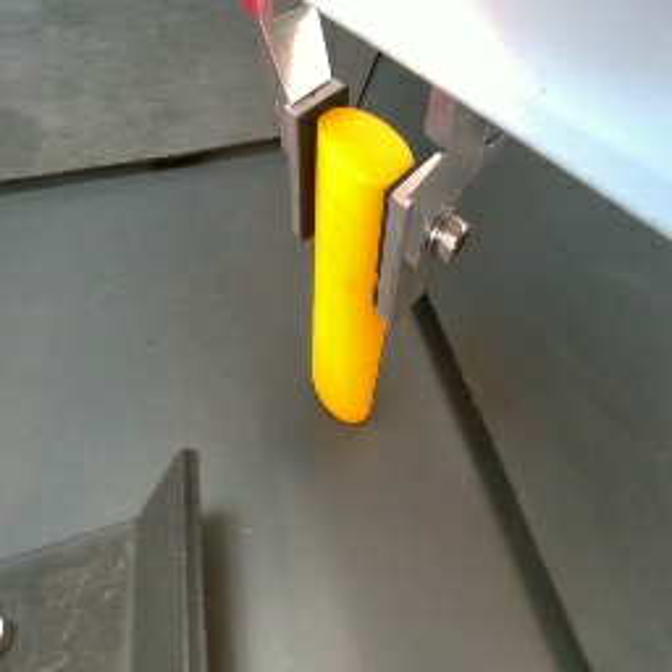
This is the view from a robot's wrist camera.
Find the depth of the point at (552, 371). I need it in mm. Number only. 166
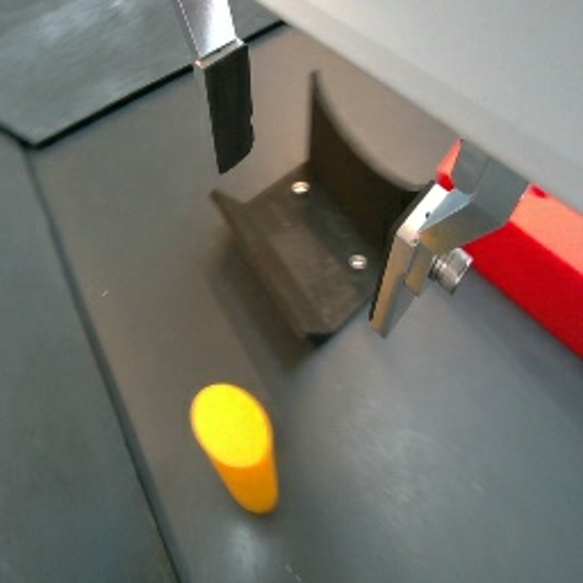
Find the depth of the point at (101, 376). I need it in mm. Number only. 248
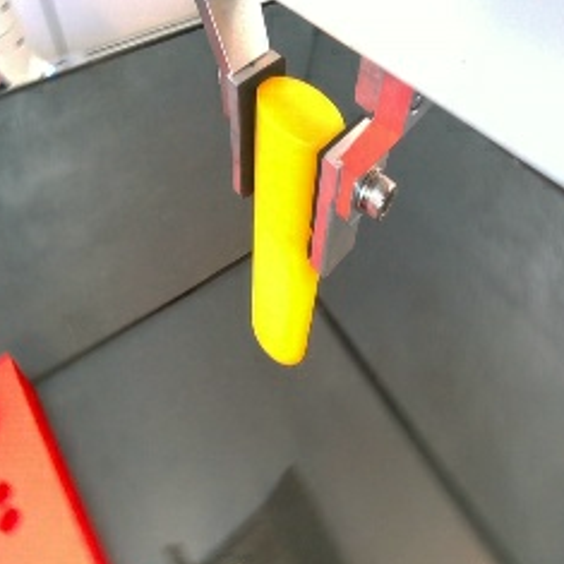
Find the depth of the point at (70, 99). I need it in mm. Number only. 382
